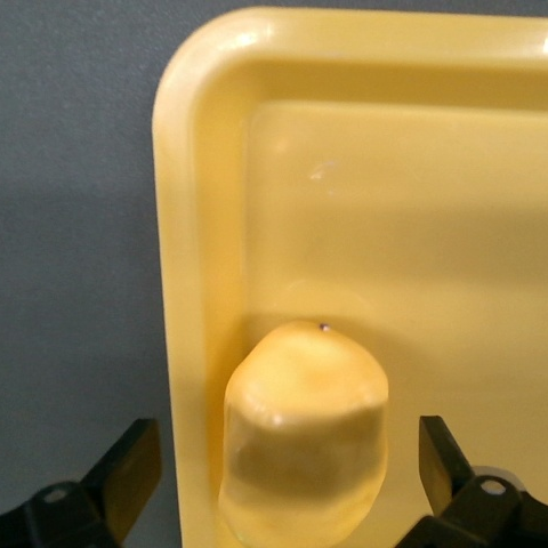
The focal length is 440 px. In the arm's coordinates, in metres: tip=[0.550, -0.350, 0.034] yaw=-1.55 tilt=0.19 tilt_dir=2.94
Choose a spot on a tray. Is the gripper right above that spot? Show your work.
Tray: at (445, 187)
Spot straight below the gripper: (290, 446)
Error right in the image ≈ 0.061 m
Error up in the image ≈ 0.091 m
Image right, in the arm's axes = (cos(yaw), sin(yaw)) = (cos(-1.55), sin(-1.55)) = (0.021, -1.000)
Image up, in the arm's axes = (-sin(yaw), cos(yaw)) = (1.000, 0.021)
Move = error right × image right + error up × image up = 0.061 × (0.021, -1.000) + 0.091 × (1.000, 0.021) = (0.092, -0.059) m
New position = tip + move = (0.550, -0.350) + (0.092, -0.059) = (0.642, -0.409) m
Distance to move = √(0.092² + (-0.059)²) = 0.109 m
Lined up (within 0.02 m)? 0.109 ≥ 0.02, so no
